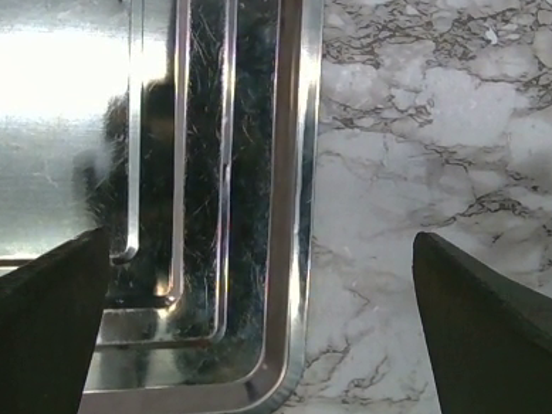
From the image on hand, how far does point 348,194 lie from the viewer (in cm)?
29.3

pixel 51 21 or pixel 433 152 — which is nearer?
pixel 51 21

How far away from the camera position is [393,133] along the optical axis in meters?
0.29

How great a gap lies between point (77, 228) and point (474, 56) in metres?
0.22

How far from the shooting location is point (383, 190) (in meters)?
0.30

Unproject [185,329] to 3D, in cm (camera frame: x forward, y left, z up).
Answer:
(28.7, 4.6, -6.2)

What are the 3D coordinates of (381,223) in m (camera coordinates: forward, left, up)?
(0.300, -0.057, -0.009)

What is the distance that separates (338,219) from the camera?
29.5 cm

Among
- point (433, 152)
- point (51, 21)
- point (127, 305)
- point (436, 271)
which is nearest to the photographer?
point (436, 271)

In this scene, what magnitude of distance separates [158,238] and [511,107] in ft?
0.67

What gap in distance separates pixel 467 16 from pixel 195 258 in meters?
0.19

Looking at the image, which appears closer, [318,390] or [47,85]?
[47,85]

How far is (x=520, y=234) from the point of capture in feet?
1.05

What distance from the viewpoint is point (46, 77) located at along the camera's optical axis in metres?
0.25

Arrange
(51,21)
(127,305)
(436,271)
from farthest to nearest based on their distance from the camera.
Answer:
(127,305) > (51,21) > (436,271)

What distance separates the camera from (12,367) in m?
0.10

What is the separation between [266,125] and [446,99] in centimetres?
10.0

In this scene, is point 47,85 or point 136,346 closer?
point 47,85

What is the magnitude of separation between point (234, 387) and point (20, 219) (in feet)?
0.45

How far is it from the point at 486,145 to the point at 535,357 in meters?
0.25

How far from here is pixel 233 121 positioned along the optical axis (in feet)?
0.89

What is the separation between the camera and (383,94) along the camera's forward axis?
0.29 m

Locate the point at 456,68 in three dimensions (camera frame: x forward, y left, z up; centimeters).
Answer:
(29.3, -9.7, 7.4)
